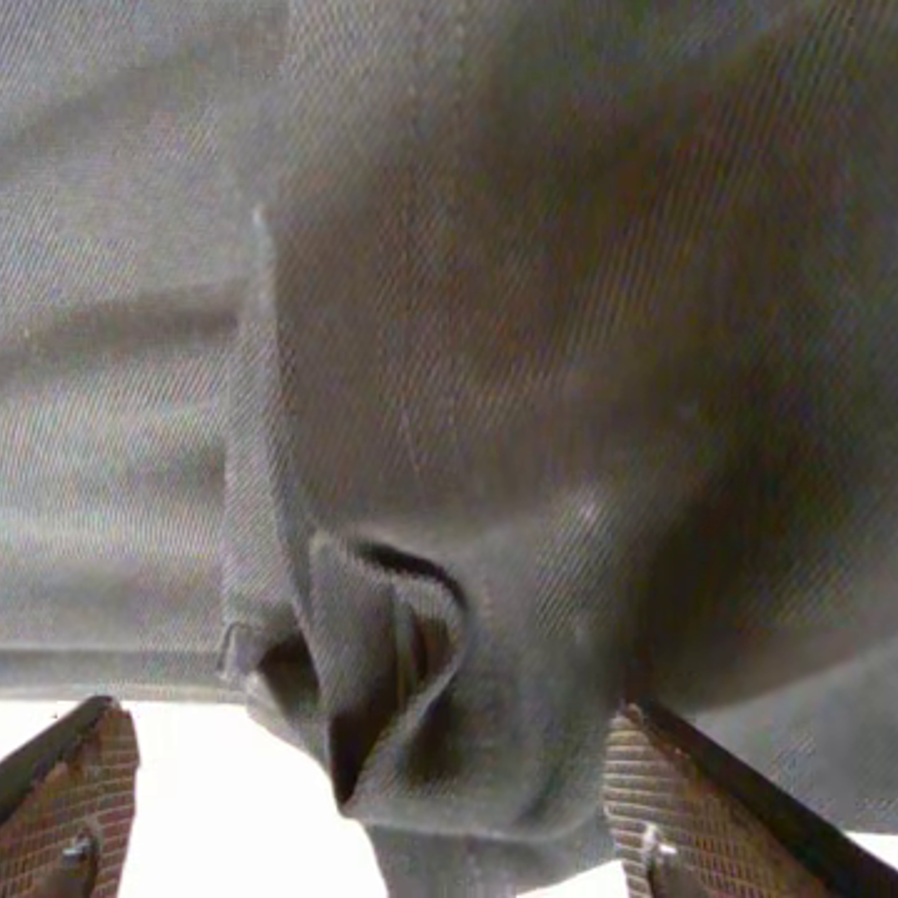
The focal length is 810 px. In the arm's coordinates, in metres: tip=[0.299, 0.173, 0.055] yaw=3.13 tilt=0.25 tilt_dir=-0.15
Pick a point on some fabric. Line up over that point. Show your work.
Fabric: pixel (422, 372)
Going straight down, the gripper lands at: (411, 624)
Gap right in the image ≈ 0.000 m
Gap up in the image ≈ 0.036 m
Image right, in the arm's axes = (cos(yaw), sin(yaw)) = (cos(3.13), sin(3.13)) = (-1.000, 0.012)
Image up, in the arm's axes = (-sin(yaw), cos(yaw)) = (-0.012, -1.000)
Move = gap right × image right + gap up × image up = 0.000 × (-1.000, 0.012) + 0.036 × (-0.012, -1.000) = (0.000, -0.036) m
New position = tip + move = (0.299, 0.173) + (0.000, -0.036) = (0.299, 0.137) m
Distance to move = √(0.000² + (-0.036)²) = 0.036 m
Lined up already (within 0.02 m)? 0.036 ≥ 0.02, so no
